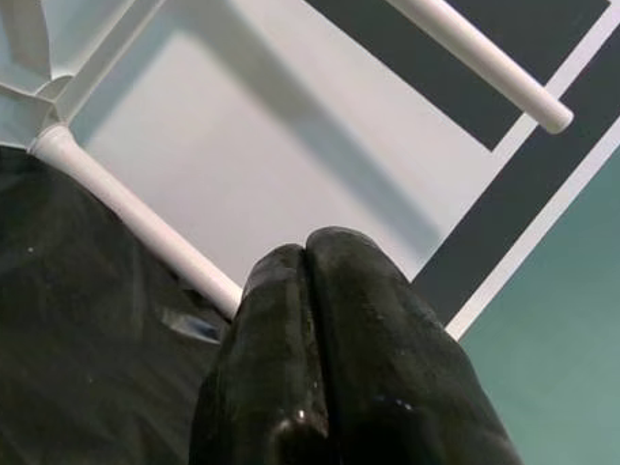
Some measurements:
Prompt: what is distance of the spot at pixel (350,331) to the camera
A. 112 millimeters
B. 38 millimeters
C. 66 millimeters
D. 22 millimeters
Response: C

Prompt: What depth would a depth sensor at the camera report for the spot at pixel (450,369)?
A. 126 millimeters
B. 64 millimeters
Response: B

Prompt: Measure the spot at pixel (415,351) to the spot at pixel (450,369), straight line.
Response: 5 millimeters.

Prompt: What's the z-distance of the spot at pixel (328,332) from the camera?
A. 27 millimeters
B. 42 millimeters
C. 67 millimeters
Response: C

